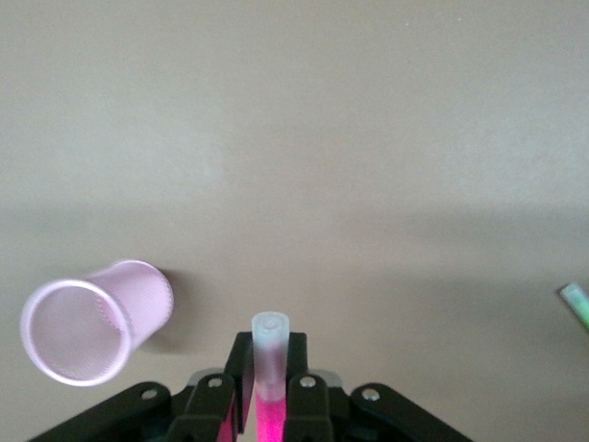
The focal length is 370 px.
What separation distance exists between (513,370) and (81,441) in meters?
0.41

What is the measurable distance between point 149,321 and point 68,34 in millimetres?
293

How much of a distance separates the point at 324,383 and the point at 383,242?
0.876ft

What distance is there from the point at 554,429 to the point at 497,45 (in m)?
0.39

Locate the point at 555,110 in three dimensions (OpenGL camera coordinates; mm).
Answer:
(243, 103, -346)

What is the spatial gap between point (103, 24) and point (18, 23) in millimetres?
86

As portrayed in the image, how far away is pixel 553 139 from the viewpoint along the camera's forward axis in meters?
0.35

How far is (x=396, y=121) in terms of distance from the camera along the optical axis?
35.7 cm

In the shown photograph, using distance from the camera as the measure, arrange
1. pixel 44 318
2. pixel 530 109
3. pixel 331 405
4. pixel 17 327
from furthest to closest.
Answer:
pixel 17 327 > pixel 530 109 > pixel 44 318 > pixel 331 405

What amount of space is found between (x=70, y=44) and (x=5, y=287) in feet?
0.88

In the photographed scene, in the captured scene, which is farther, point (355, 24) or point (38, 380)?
point (38, 380)

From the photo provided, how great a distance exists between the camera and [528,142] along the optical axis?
1.150 ft

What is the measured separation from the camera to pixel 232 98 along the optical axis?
0.36 metres

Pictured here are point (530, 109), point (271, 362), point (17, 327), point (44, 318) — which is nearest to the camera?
point (271, 362)

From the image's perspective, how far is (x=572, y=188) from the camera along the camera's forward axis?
0.35 metres

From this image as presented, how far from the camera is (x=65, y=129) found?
380 mm

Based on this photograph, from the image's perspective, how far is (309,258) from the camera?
0.38 meters

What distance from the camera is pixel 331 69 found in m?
0.35

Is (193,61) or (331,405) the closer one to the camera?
(331,405)

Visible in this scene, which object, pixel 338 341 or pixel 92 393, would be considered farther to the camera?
pixel 92 393

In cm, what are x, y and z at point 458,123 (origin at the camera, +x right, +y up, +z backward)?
(15.5, 9.2, -35.3)

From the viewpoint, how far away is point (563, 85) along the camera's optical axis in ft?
1.13

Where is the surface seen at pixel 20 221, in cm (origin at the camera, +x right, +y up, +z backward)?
(-29.3, -0.1, -39.5)
